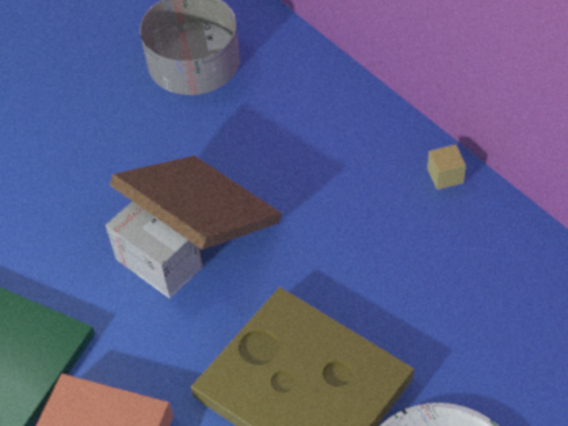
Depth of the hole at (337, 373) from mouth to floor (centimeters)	0.6
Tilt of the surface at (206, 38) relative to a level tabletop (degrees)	0
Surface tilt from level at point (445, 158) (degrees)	0
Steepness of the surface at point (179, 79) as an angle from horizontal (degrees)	89
